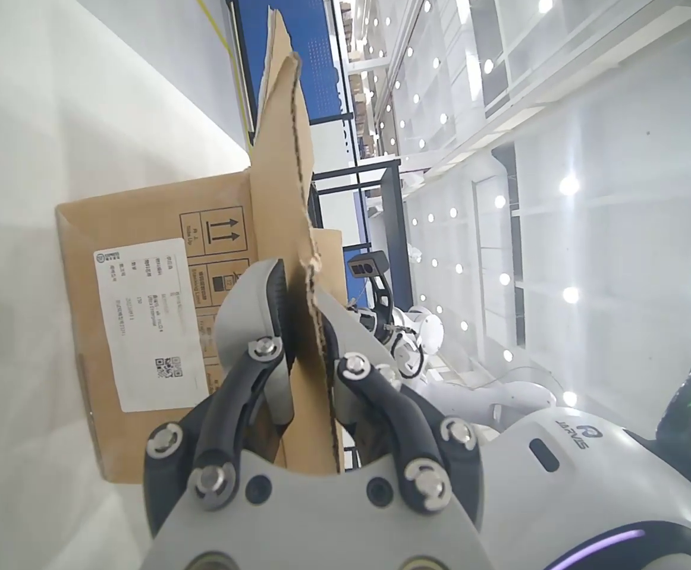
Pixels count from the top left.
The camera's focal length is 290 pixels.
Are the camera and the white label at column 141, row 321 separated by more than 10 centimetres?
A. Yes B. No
A.

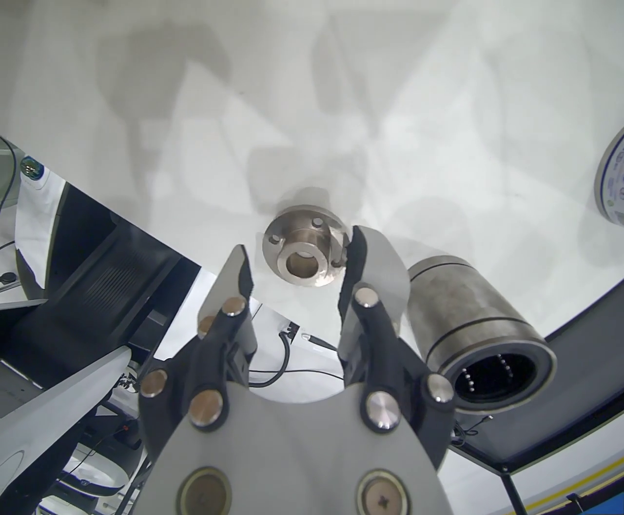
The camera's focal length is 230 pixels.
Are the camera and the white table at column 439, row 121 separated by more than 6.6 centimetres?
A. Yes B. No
A.

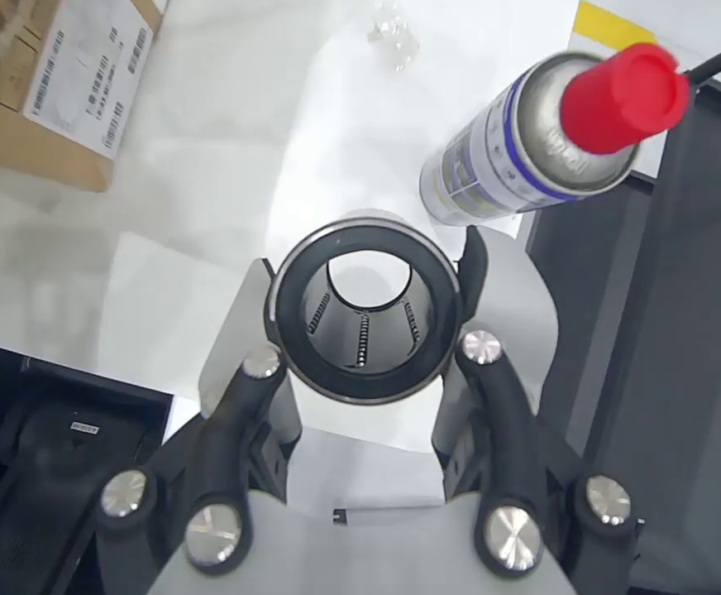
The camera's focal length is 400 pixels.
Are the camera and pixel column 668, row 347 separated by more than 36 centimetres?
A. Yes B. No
A.

